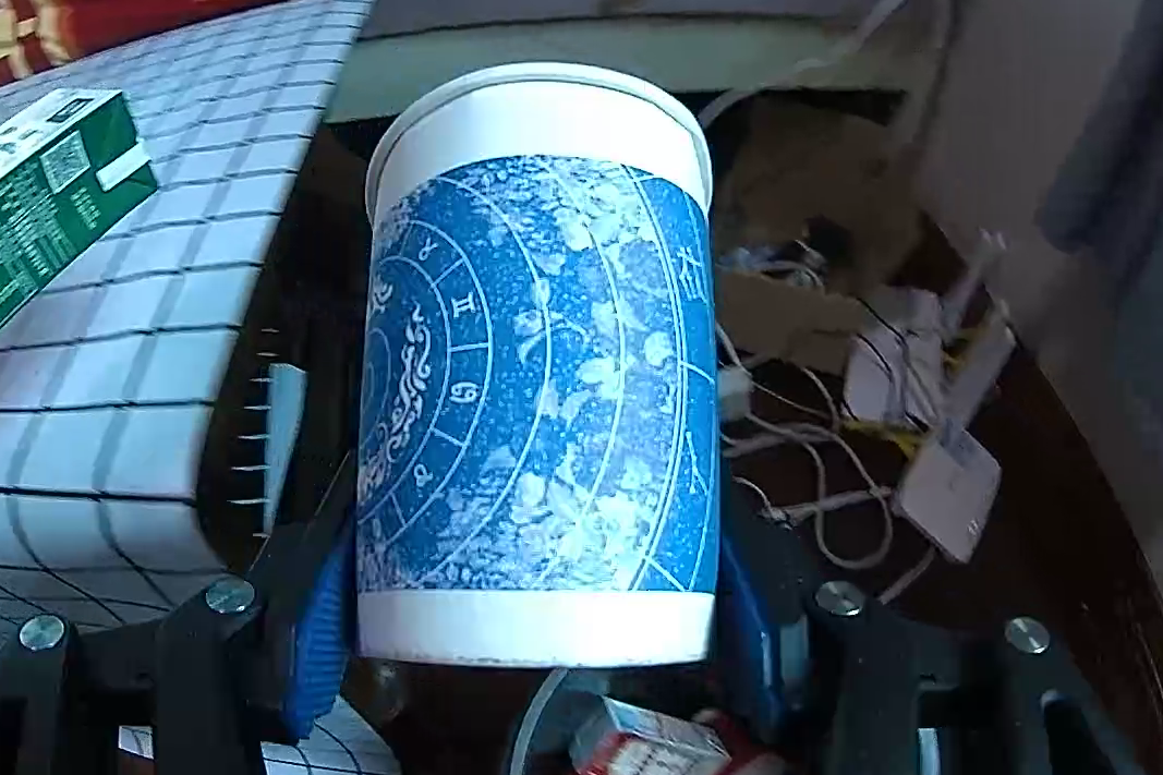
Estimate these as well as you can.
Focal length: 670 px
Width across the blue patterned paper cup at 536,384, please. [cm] 5.0
